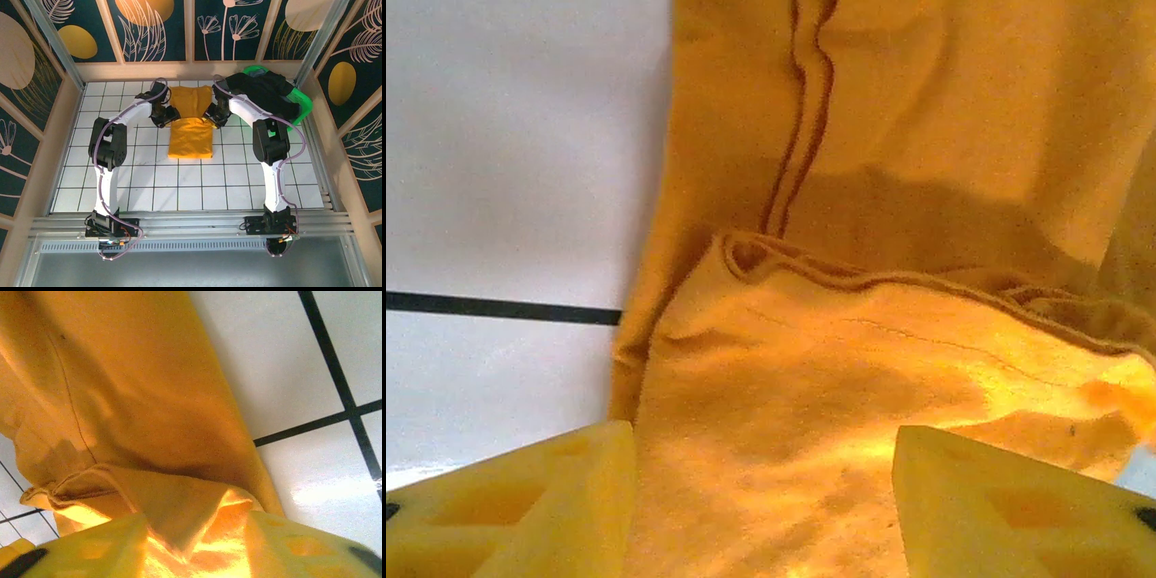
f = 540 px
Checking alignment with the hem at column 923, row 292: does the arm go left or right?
right
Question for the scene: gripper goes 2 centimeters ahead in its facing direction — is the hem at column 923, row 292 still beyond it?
yes
